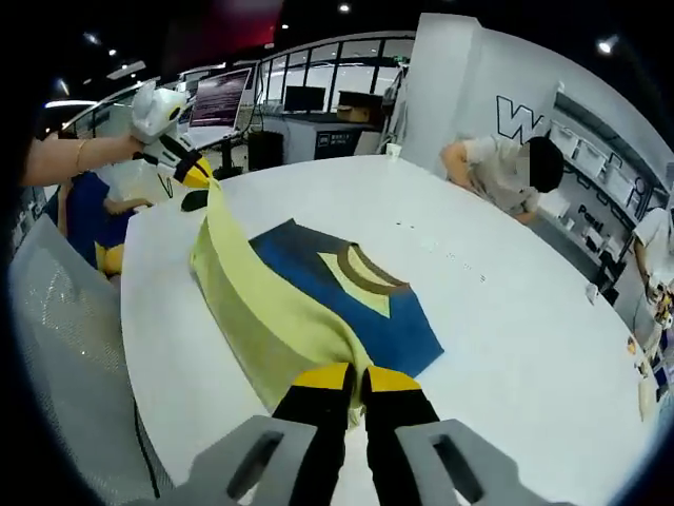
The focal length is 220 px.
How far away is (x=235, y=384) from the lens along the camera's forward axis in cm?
20.1

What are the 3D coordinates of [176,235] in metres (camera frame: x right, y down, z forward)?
(-0.363, -0.060, 0.369)

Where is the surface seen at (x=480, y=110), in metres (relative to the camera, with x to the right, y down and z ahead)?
(1.492, -1.719, 1.708)

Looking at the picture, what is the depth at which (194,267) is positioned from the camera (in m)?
0.29

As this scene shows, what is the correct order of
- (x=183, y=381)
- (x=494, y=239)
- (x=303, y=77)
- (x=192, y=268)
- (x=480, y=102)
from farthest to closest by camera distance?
(x=303, y=77) > (x=480, y=102) > (x=494, y=239) > (x=192, y=268) > (x=183, y=381)

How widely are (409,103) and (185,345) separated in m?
2.78

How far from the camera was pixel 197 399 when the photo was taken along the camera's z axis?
17.3cm

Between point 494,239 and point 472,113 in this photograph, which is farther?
point 472,113

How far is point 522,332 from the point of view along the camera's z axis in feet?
1.01

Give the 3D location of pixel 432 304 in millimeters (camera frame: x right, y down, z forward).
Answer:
(137, 65, 337)

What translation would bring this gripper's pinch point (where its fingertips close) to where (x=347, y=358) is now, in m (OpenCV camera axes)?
(-0.011, 0.005, 0.006)

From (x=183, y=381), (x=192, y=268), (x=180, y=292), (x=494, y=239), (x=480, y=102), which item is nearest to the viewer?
(x=183, y=381)

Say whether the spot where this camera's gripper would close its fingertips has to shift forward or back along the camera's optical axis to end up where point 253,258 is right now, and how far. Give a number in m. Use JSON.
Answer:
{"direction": "forward", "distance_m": 0.081}

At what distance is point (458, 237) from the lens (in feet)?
1.70

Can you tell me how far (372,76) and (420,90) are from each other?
59.13 inches

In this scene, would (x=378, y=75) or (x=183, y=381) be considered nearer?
(x=183, y=381)

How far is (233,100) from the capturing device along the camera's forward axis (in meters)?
0.53

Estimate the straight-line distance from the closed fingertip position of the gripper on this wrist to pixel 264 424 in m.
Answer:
0.08

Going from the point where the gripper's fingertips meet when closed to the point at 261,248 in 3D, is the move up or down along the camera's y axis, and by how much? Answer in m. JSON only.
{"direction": "up", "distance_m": 0.082}

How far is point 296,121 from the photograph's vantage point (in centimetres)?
198.3

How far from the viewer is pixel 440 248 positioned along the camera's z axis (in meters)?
0.46

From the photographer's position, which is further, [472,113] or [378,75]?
[378,75]

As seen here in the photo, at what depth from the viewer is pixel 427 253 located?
439 mm

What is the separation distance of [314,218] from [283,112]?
2754mm

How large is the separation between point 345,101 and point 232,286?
3.75 m

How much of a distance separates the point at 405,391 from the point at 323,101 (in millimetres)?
3150

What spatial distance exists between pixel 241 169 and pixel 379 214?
280.9cm
